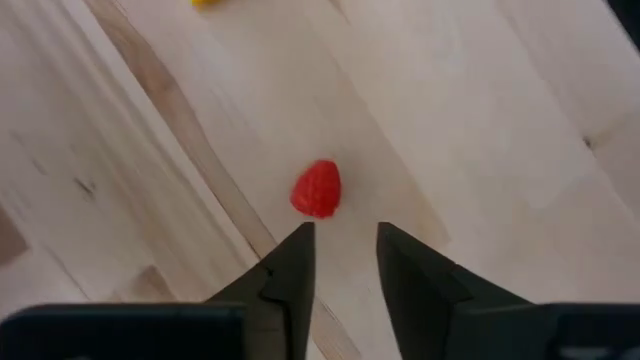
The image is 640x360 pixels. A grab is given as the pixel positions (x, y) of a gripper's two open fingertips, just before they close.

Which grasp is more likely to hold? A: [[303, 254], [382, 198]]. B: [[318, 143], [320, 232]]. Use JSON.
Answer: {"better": "B", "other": "slips"}

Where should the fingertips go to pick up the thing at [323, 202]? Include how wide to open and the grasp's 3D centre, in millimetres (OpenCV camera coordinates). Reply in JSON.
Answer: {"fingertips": [[313, 138], [318, 238]], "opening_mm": 50, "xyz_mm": [-3, 3, 162]}

